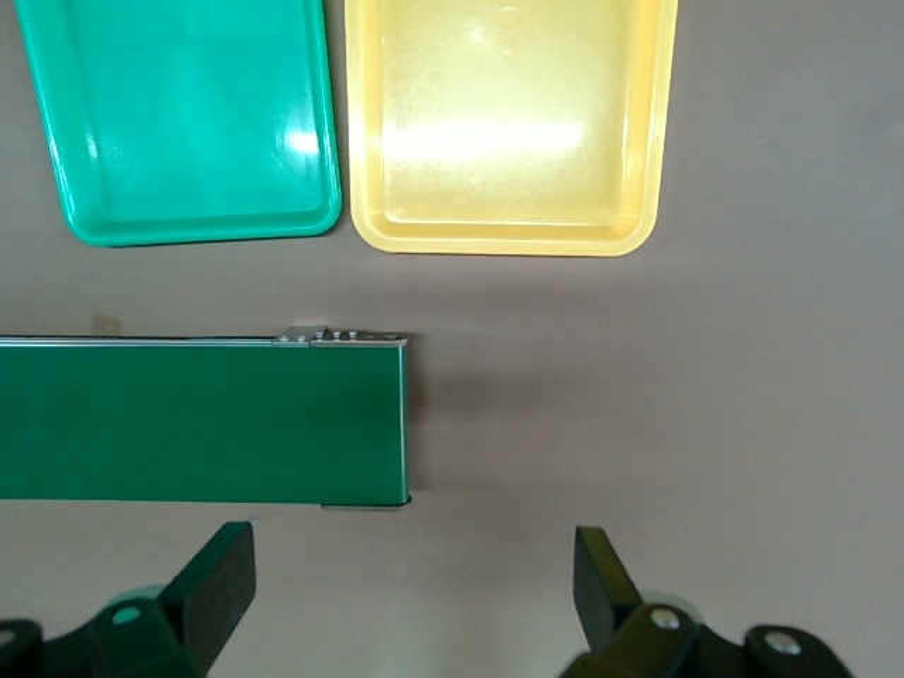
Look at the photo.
[INFO] remaining gripper advance to the yellow tray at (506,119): 34 cm
[INFO] lateral and vertical TCP move to the yellow tray: 6 cm to the right, 22 cm up
